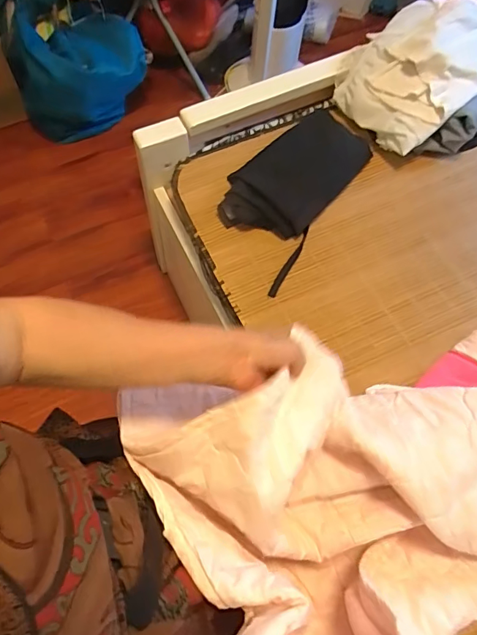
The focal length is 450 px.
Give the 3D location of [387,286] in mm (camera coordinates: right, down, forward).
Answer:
(241, -59, 798)

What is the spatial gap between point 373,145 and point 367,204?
0.128 m

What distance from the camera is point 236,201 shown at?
809 millimetres

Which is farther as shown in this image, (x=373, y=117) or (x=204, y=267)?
(x=373, y=117)

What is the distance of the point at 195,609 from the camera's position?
16.57 inches

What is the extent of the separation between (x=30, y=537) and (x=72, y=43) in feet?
4.803

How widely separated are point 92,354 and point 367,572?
1.265ft

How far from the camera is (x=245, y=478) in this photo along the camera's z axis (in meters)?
0.461

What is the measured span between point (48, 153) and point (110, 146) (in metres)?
0.218

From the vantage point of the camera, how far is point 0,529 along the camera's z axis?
21.9 cm

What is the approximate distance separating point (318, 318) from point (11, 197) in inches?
44.09

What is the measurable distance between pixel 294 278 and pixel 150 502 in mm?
448

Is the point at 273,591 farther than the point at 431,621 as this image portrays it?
No

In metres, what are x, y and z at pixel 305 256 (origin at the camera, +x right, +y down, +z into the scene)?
(0.106, -0.113, 0.803)

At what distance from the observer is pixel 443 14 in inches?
33.29

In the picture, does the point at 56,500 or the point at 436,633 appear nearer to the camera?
the point at 56,500

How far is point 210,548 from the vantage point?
46.2 cm

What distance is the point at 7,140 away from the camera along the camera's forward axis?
1403 mm

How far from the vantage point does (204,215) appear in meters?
0.811

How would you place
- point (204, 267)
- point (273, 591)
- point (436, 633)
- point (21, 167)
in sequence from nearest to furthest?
point (273, 591), point (436, 633), point (204, 267), point (21, 167)

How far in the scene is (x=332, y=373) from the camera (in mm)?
535

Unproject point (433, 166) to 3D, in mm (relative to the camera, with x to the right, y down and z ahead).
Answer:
(362, -298, 903)

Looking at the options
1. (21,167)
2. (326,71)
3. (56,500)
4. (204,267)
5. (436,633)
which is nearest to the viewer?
(56,500)
